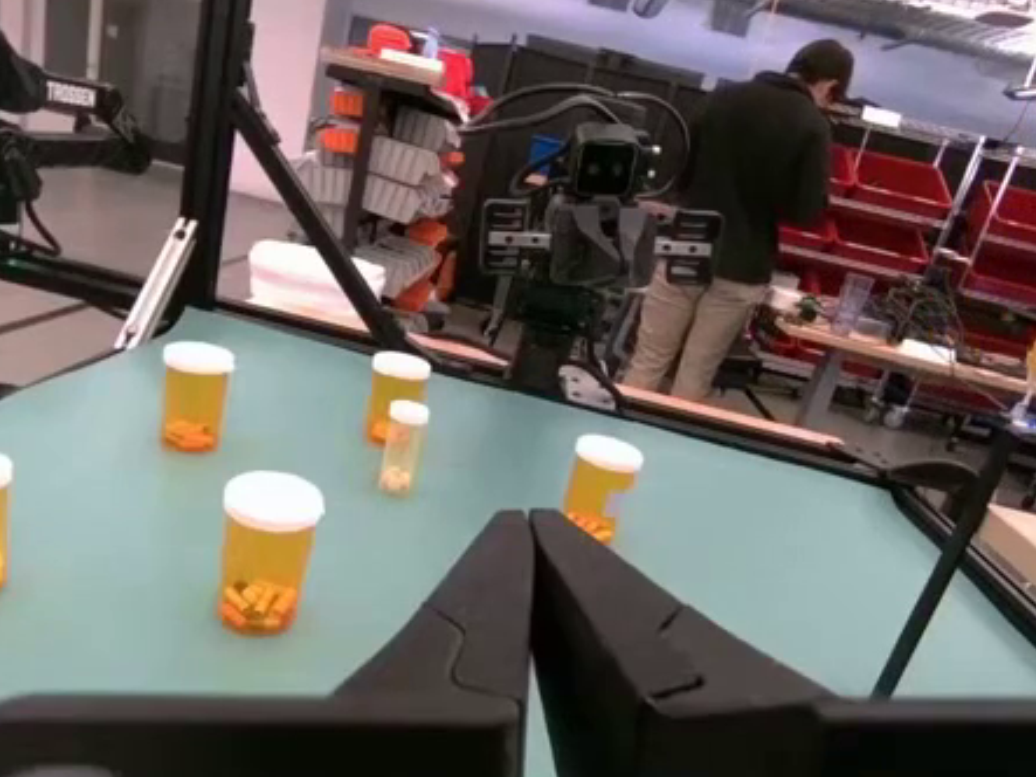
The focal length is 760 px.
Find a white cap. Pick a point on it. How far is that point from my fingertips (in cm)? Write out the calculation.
Where the fingertips would meet: at (523, 537), depth ≈ 10.9 cm
White cap: at (272, 499), depth ≈ 34.6 cm
Forward = object depth - fingertip depth = 34.6 - 10.9 = 23.7 cm
Right of the fingertips ≈ -9.2 cm
Down from the fingertips ≈ 2.3 cm
Straight-line distance = √(forward² + right² + down²) = √(23.7² + (-9.2)² + 2.3²) = 25.5 cm
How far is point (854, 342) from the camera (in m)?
2.373
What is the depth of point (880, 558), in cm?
58.9
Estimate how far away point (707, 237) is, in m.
0.587
